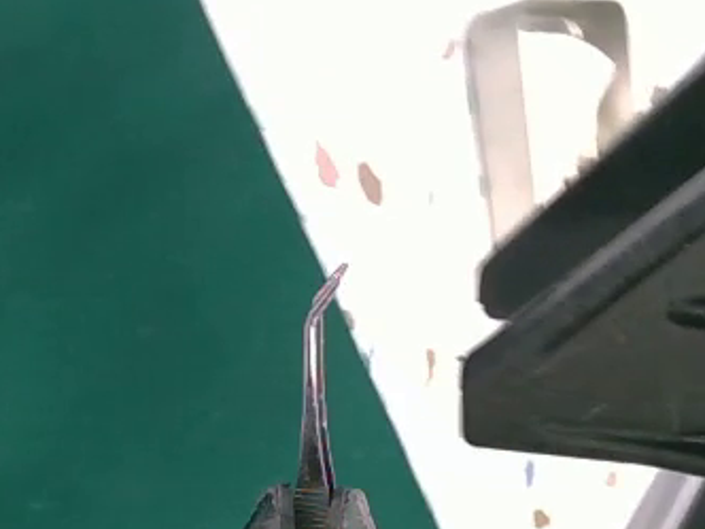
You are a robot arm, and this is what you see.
[request] What distance separates pixel (194, 262) from the camera?
A. 133 millimeters B. 277 millimeters
[reply] B.
[request] what's the real distance pixel (141, 124) to pixel (353, 105)
A. 150 millimeters B. 91 millimeters
[reply] B.
[request] What is the depth value of pixel (430, 364)?
A. 241 millimeters B. 350 millimeters
[reply] B.
[request] For this image, determine the depth of pixel (701, 234).
A. 74 millimeters B. 108 millimeters C. 52 millimeters D. 155 millimeters
[reply] B.
[request] Tell me how far into the scene pixel (665, 258) sits, measured from the camera.
A. 52 millimeters B. 110 millimeters
[reply] B.
[request] Tell which is farther away: pixel (487, 149) or pixel (141, 124).
A. pixel (141, 124) B. pixel (487, 149)
[reply] B.
[request] Give me the range from the camera to pixel (353, 105).
A. 327 millimeters B. 165 millimeters
[reply] A.
[request] I want to know how far pixel (430, 364) is from pixel (701, 234).
A. 103 millimeters B. 247 millimeters C. 159 millimeters D. 66 millimeters
[reply] B.
